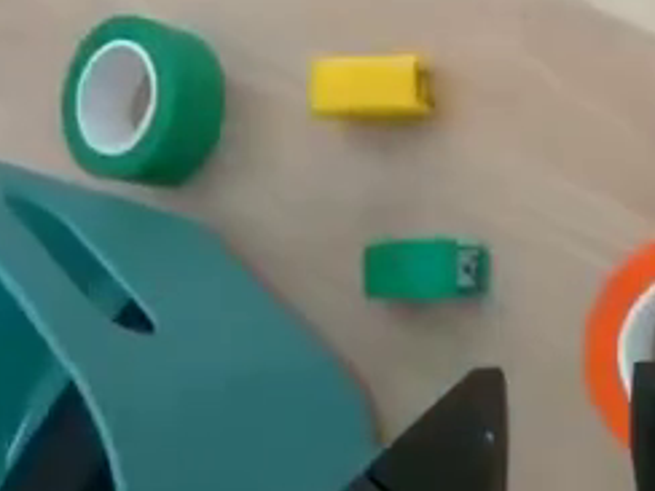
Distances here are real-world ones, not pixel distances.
Prompt: Give an estimate of the distance between the point at (111, 331) and the point at (645, 398). No need to be exact.
Response: 153 mm

Prompt: Between the point at (481, 194) and the point at (390, 108), what's the distance? No need to be exact.
Response: 39 mm

Prompt: Assess if the point at (390, 108) is at a larger distance from the camera than the point at (122, 154).
Response: no

Prompt: What's the camera's distance to the point at (157, 245)? No need to be exact.
Response: 287 mm

Prompt: camera to the point at (481, 194) distance pls
No need to be exact.
Response: 269 mm

